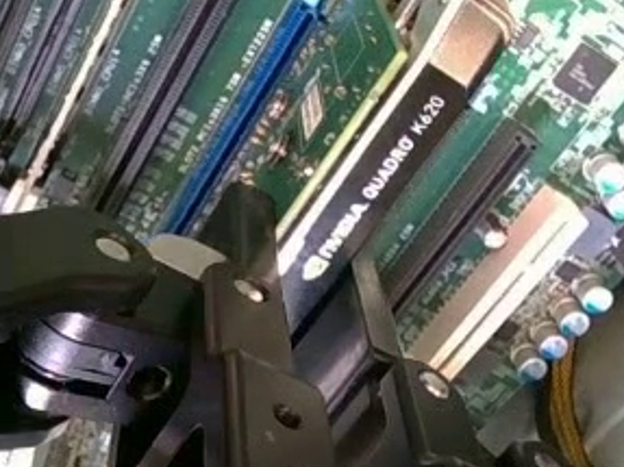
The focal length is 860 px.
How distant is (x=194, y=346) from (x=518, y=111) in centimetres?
13.7

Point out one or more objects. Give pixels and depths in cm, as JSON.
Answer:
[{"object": "gpu", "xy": [401, 150], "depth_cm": 13.5}]

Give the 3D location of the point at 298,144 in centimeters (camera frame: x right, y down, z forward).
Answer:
(-0.3, -1.6, 15.7)

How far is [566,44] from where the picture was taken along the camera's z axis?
211mm

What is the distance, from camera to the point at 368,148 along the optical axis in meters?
0.14

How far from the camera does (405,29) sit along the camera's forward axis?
0.14m

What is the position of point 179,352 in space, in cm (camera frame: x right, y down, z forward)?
(-1.7, 1.5, 10.9)

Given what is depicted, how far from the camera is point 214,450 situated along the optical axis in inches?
3.30

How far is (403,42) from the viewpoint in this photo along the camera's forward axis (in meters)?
0.14

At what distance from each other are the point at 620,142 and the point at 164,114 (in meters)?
0.11

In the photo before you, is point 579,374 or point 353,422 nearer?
point 353,422

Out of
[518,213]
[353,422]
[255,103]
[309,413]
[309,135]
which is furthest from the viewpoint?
[518,213]

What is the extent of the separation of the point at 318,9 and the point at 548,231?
0.08 metres

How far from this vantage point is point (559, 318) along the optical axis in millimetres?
240

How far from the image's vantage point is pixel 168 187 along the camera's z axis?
8.68 inches

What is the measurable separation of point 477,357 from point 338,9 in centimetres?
10.9

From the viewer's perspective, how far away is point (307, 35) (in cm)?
19.7

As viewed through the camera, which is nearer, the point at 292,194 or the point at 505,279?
the point at 292,194
